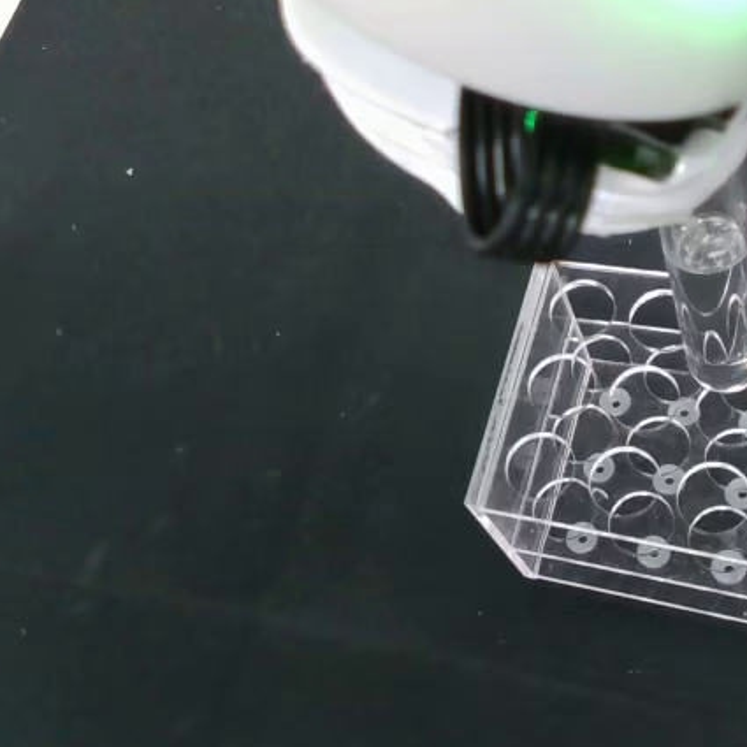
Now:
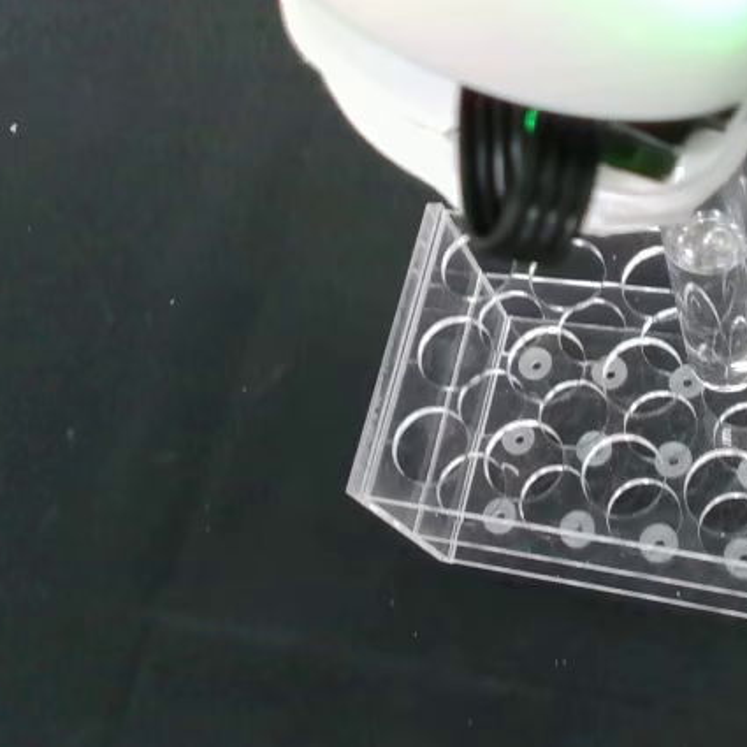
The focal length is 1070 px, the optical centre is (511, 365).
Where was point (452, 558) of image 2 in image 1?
[536, 573]
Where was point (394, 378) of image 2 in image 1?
[507, 406]
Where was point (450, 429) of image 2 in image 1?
[545, 455]
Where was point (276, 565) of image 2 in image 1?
[372, 575]
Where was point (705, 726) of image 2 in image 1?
out of view
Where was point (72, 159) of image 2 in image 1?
[185, 201]
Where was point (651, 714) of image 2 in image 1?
[719, 722]
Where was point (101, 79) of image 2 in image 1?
[212, 131]
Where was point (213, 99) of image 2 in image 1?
[317, 153]
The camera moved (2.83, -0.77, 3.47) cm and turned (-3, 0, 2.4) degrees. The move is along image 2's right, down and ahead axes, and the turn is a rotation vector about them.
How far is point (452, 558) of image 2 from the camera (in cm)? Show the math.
Same point in image 1: (536, 573)
Lens distortion: small
With the camera's turn undone = (536, 573) rotated by (3, 0, -2.4) degrees = (543, 514)
Shift in x = 543 − 452 = 91 px
Pixels from centre = 543 − 511 = 32 px
Depth = (focal length × move right − pixels from centre × move ahead) ÷ shift = (1070 × 2.83 − 32 × 3.47) ÷ 91 = (3028.1 − 111.04) ÷ 91 = 2917.06 ÷ 91 = 32.1 cm
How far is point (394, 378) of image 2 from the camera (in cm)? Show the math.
Same point in image 1: (507, 406)
Lens distortion: small
With the camera's turn undone = (507, 406) rotated by (3, 0, -2.4) degrees = (508, 350)
Shift in x = 508 − 394 = 114 px
Pixels from centre = 508 − 511 = -3 px
Depth = (focal length × move right − pixels from centre × move ahead) ÷ shift = (1070 × 2.83 − (-3) × 3.47) ÷ 114 = (3028.1 − (-10.41)) ÷ 114 = 3038.51 ÷ 114 = 26.7 cm
